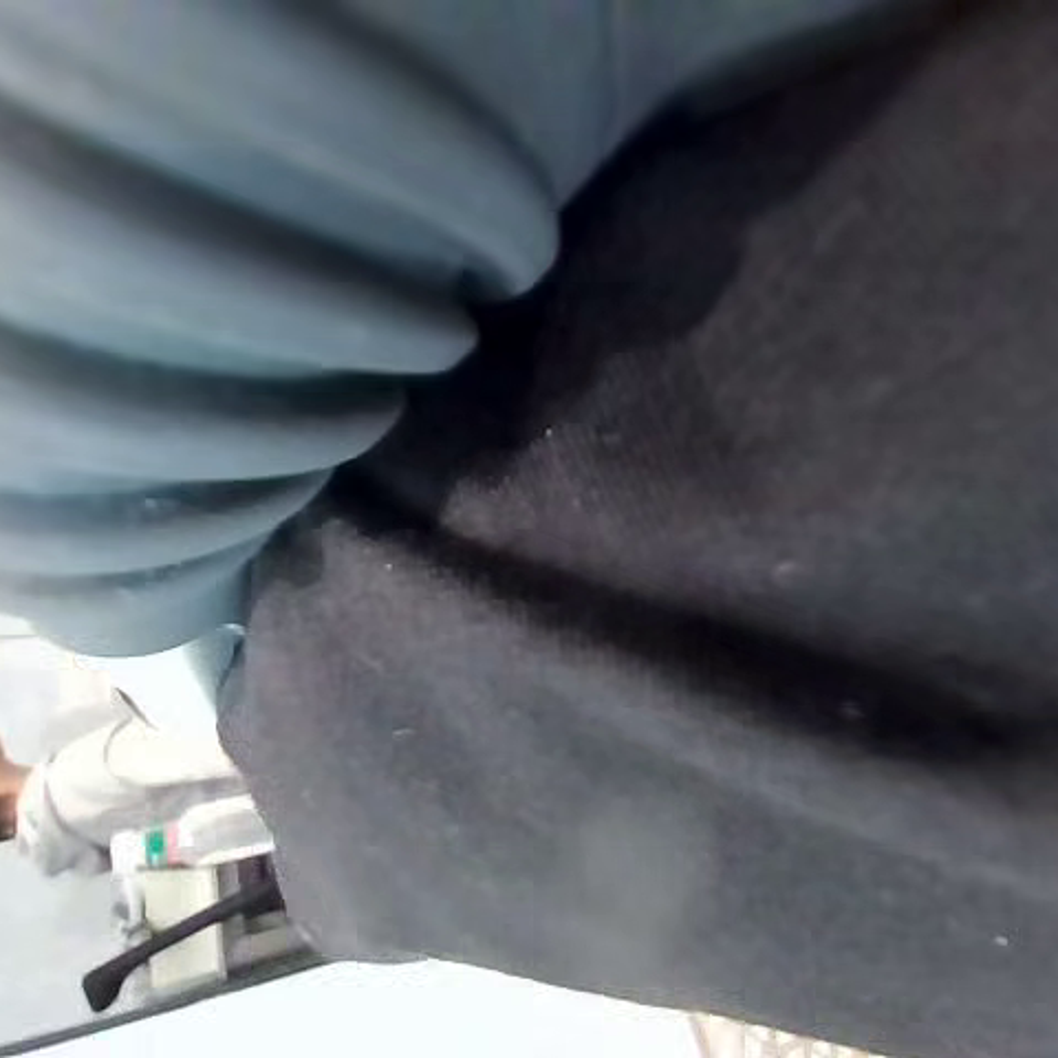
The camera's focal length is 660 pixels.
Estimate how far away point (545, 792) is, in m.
0.082
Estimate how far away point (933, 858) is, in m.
0.070
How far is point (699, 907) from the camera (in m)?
0.082
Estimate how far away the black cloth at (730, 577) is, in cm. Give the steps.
Physical size: about 10.3 cm
Edge pixels: (730, 115), (730, 1012)
Size in pixels = 1012 - 115 = 897 px
Distance = focal length * physical size / size in pixels = 660 * 10.3 / 897 = 7.6 cm
